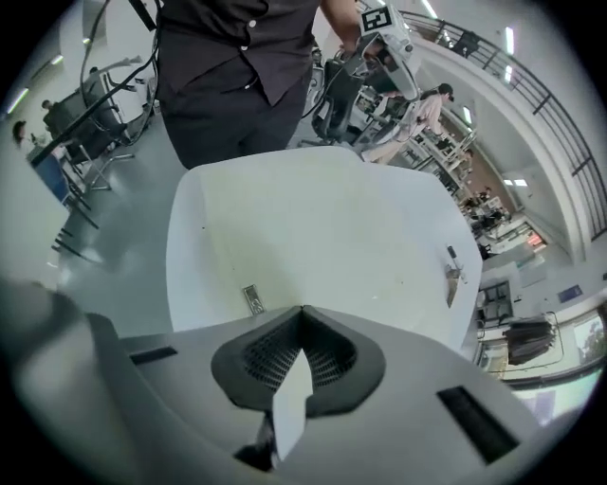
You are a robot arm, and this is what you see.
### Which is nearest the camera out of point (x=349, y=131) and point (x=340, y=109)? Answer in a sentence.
Comparing how far point (x=349, y=131) and point (x=340, y=109) are from the camera, the nearer is point (x=340, y=109).

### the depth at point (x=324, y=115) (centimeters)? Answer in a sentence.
From where the picture was taken, point (x=324, y=115) is about 96.2 centimeters away.

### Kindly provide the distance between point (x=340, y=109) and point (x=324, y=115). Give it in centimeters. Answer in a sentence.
Point (x=340, y=109) and point (x=324, y=115) are 15.2 centimeters apart.

